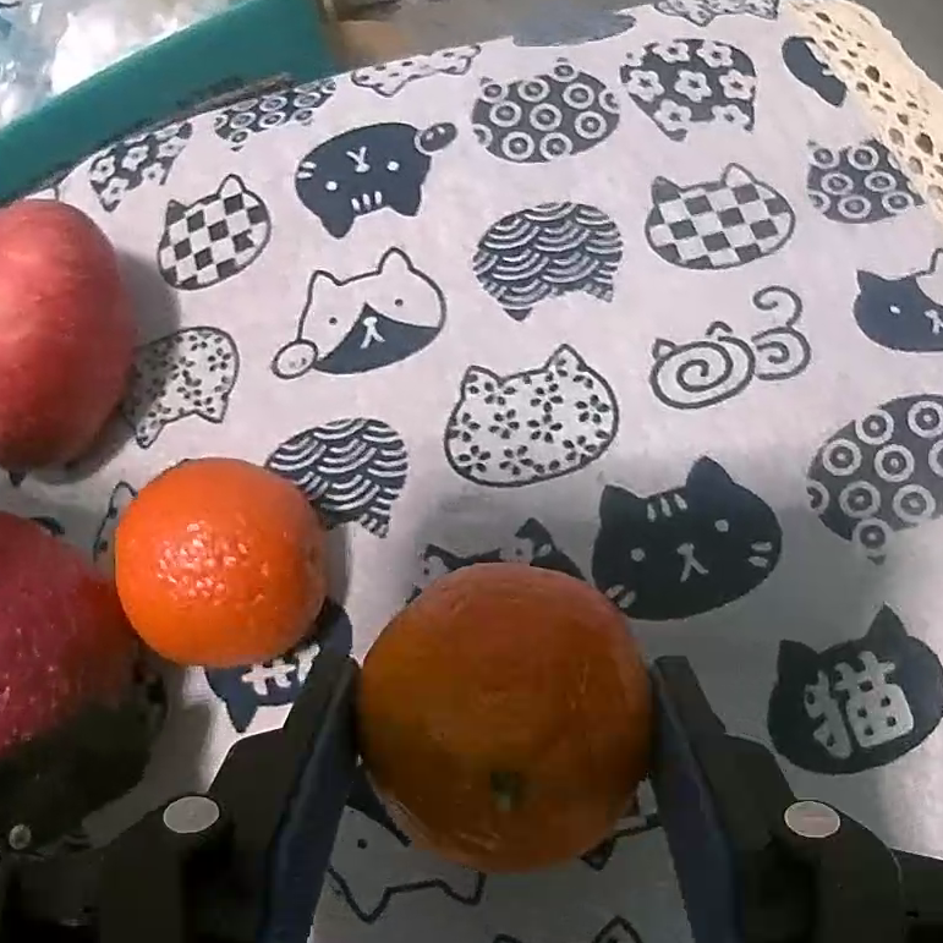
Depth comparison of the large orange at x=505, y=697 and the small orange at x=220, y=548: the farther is the small orange.
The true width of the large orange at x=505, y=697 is 4.2 centimeters.
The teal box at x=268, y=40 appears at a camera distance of 33.7 centimeters.
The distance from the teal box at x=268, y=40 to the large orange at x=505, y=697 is 37.9 centimeters.
